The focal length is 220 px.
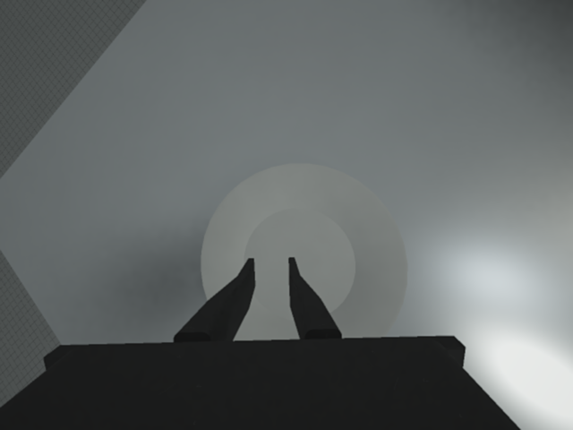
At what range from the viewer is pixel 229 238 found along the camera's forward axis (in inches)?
8.89

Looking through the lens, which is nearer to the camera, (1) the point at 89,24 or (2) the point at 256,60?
(2) the point at 256,60

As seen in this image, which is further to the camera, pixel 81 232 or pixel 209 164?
pixel 81 232

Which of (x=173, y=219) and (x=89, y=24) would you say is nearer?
(x=173, y=219)

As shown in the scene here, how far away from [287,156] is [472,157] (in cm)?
16.9

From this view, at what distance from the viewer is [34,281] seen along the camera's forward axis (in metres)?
0.284

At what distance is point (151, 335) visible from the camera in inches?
9.92

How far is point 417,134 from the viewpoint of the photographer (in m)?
0.205

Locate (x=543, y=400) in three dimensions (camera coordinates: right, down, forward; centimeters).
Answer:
(21.7, 15.7, 18.4)

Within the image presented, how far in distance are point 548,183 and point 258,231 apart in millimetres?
260

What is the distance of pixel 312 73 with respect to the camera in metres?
0.224

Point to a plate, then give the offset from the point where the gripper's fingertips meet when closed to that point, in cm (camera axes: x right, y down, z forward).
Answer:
(322, 243), offset (4.6, -1.1, 6.8)

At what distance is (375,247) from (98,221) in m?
0.320

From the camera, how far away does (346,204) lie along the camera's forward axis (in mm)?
205

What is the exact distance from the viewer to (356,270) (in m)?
0.209

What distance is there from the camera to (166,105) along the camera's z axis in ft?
0.833

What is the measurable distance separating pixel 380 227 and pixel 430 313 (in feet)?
0.303

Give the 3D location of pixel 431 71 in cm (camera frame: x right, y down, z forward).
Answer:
(13.5, -13.5, 20.4)
